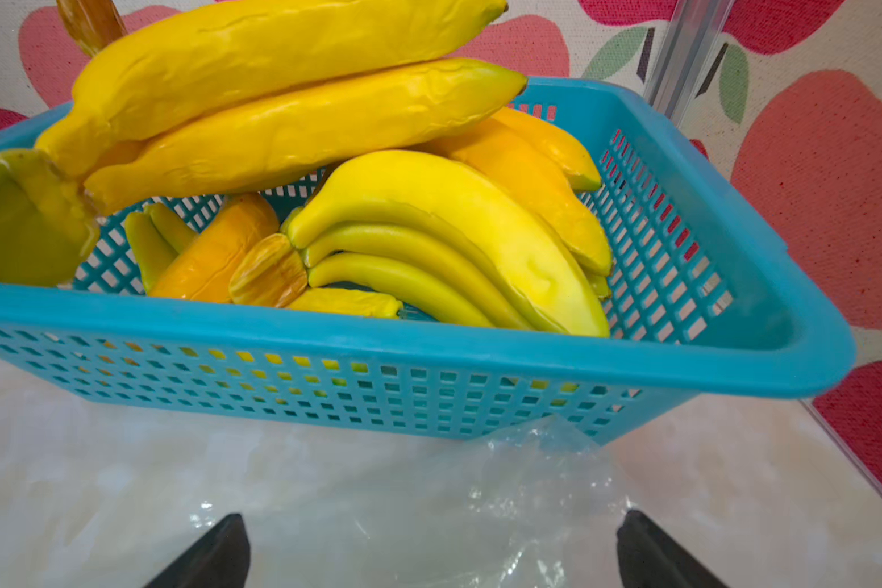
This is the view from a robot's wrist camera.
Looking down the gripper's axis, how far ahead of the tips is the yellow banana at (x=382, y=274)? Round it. ~13 centimeters
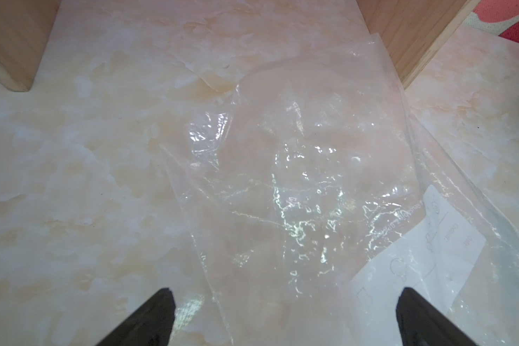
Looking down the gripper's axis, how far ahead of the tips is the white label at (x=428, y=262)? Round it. ~9 centimeters
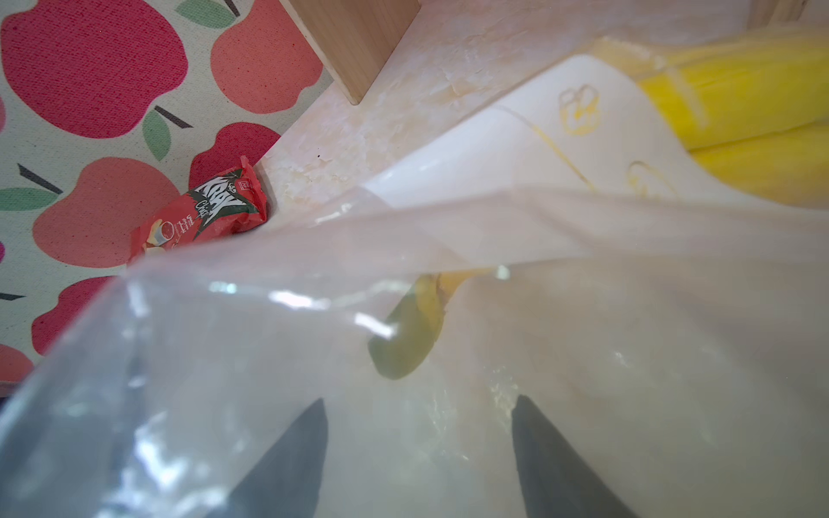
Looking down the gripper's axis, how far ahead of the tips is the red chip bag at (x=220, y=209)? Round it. ~28 centimeters
